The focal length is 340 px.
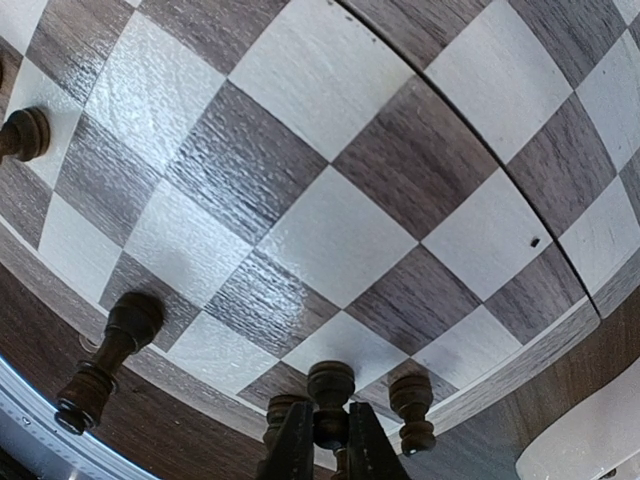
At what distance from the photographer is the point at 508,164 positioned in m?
0.074

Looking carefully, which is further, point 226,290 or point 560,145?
point 226,290

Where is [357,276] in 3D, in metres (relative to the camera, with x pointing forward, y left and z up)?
(0.090, -0.009, -0.010)

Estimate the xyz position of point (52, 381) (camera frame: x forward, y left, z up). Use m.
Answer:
(0.171, 0.193, -0.102)

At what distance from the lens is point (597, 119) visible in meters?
0.067

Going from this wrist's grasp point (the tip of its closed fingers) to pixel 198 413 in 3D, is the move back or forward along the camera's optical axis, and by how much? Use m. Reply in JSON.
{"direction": "forward", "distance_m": 0.075}

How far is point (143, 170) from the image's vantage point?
78 millimetres

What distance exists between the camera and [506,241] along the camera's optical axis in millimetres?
84

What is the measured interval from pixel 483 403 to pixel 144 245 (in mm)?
137

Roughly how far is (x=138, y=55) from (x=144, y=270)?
0.200 ft

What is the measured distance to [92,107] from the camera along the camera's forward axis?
7.0 centimetres

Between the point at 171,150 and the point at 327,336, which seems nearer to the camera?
the point at 171,150

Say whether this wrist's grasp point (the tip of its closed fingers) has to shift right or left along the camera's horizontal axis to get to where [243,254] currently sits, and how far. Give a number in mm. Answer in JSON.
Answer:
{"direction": "left", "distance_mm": 23}

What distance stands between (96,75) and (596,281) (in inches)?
6.41

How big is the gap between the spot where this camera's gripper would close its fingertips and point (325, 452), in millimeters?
63

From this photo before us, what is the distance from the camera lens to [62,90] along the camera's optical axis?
67 mm

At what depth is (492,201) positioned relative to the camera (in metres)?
0.079

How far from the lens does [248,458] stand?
0.623 feet

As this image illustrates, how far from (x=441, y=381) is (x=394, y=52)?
0.106m

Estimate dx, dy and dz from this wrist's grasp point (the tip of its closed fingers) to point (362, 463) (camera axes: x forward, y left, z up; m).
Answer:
(-0.027, -0.007, 0.003)

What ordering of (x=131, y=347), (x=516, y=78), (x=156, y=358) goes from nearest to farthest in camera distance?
(x=516, y=78) < (x=131, y=347) < (x=156, y=358)

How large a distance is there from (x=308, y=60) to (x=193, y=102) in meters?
0.028

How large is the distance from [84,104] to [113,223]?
0.115 ft

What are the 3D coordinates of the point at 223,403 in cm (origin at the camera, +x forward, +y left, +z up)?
(12.1, 4.1, -6.7)

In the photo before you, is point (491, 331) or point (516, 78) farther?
point (491, 331)

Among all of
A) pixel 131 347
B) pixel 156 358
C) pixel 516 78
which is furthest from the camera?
pixel 156 358

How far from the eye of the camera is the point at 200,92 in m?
0.069
